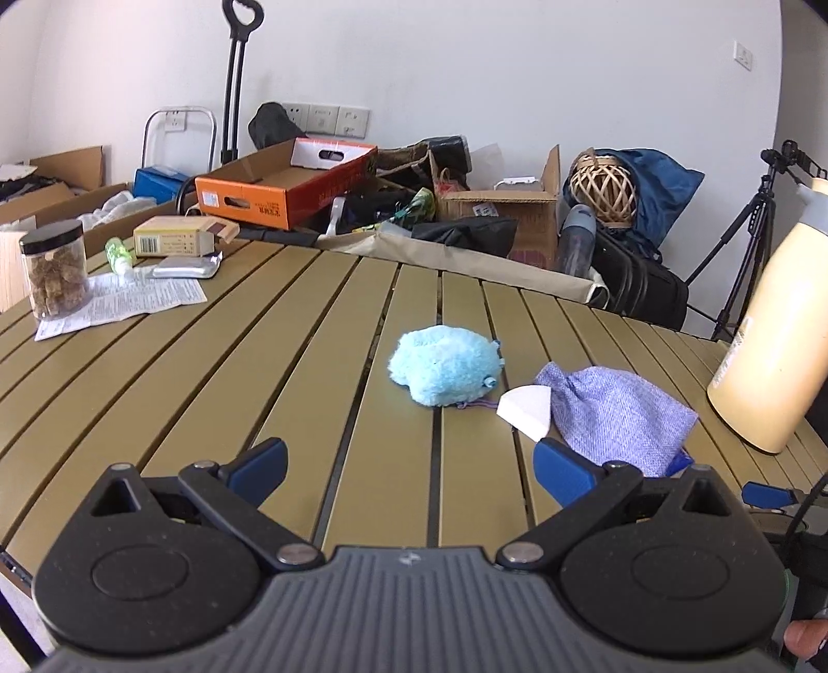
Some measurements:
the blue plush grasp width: 9 cm.
